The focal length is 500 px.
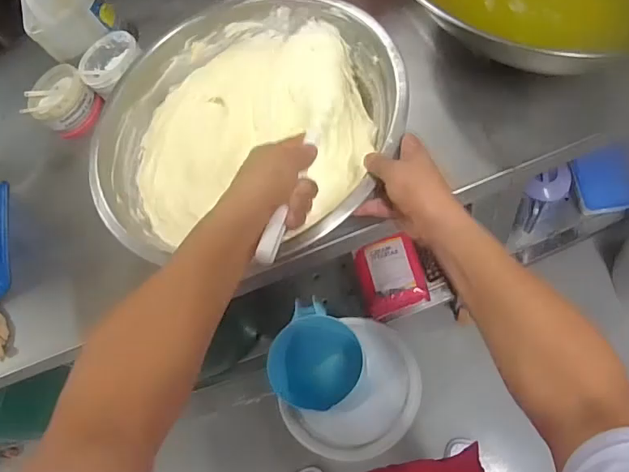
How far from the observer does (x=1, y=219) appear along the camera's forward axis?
0.81 meters

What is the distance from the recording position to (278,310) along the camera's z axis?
1.31 metres

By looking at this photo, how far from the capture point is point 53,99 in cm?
80.5

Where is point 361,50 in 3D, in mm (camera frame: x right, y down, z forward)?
(66, -245, 626)

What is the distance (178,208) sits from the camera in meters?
0.64

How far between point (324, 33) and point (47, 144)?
0.59 meters

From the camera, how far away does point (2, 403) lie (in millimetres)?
844

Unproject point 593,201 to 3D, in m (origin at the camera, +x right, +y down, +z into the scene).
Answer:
(0.754, -0.100, 1.189)

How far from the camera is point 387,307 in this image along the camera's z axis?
122.5cm

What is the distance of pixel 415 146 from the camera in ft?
1.58

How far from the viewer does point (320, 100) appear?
584 mm

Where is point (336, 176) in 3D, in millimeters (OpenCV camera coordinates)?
(27, -70, 586)

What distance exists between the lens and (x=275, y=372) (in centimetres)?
84.0
